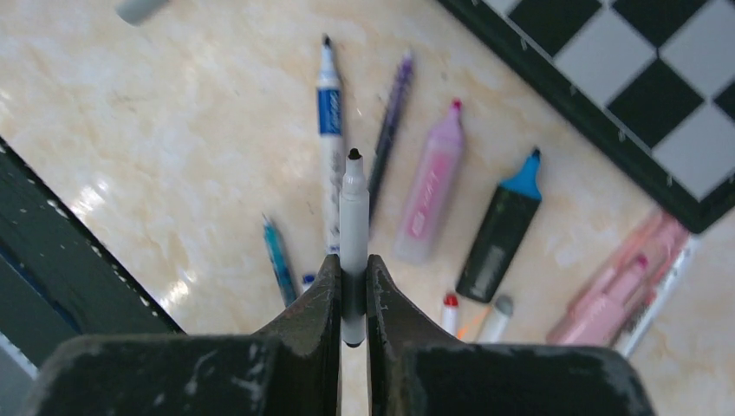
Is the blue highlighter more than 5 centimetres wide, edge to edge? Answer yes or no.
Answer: no
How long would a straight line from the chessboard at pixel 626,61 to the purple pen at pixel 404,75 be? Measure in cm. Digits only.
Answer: 11.5
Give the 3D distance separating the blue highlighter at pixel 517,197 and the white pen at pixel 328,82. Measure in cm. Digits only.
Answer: 12.8
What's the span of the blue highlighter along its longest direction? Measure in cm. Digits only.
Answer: 9.7
